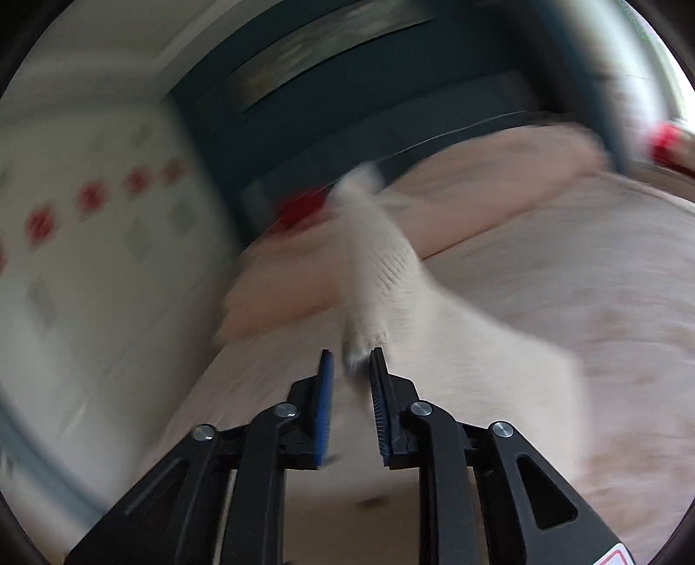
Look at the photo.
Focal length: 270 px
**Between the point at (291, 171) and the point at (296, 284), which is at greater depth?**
The point at (291, 171)

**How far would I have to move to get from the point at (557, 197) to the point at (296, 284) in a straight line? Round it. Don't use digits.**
Ninety-six centimetres

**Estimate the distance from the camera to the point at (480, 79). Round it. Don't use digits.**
One hundred twelve centimetres

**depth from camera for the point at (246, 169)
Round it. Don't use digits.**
One hundred seventy-seven centimetres

